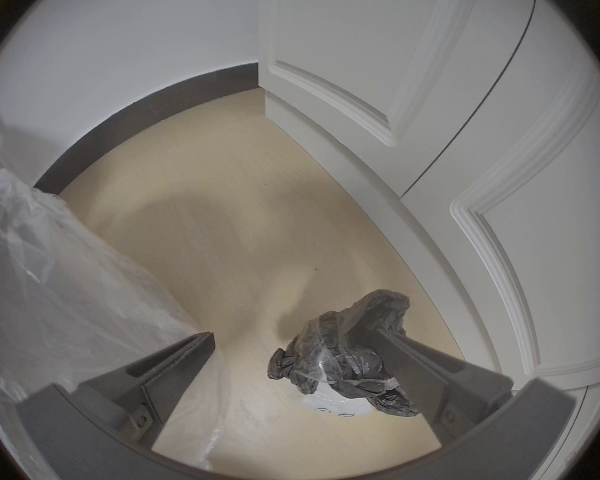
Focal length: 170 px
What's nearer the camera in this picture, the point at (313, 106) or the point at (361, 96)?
The point at (361, 96)

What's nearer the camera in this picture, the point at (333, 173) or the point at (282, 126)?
The point at (333, 173)

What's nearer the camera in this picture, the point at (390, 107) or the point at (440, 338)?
The point at (390, 107)

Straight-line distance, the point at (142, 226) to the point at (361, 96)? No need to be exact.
16 inches

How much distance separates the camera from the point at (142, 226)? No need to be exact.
10 inches

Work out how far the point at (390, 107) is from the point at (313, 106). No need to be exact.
5 inches

